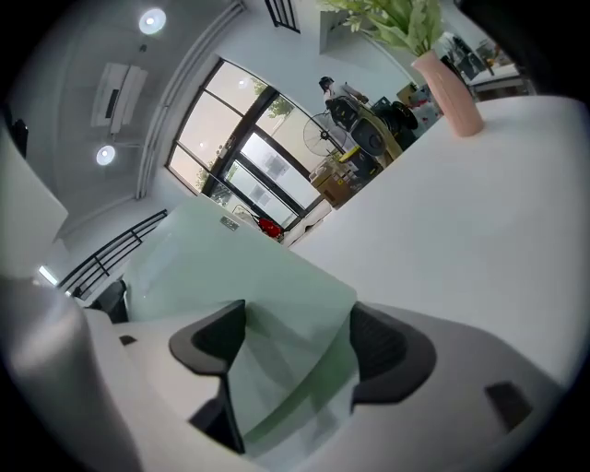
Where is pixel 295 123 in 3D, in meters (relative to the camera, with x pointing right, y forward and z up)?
(0.027, 2.568, 2.377)

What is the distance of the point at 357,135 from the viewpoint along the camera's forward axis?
1299 millimetres

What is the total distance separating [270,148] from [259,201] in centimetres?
133.8

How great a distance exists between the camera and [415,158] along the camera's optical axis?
0.183 meters

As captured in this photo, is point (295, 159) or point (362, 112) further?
point (295, 159)

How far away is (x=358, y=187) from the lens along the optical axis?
7.146 feet

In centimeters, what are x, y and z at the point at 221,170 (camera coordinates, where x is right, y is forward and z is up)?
(-188.3, 319.3, 161.2)

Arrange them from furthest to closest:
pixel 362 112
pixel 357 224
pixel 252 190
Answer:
pixel 252 190, pixel 362 112, pixel 357 224

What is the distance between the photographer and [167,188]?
332.2 cm

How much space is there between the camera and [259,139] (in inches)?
110.58

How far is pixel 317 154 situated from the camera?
8.238 feet

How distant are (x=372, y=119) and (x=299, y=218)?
269.7 centimetres

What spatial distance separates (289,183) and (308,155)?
0.786 m

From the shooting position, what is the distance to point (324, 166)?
2360 millimetres

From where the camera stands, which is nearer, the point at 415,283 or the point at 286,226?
the point at 415,283

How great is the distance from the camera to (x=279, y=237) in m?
3.612

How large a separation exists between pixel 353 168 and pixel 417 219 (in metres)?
2.411

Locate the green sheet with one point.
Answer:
(230,267)
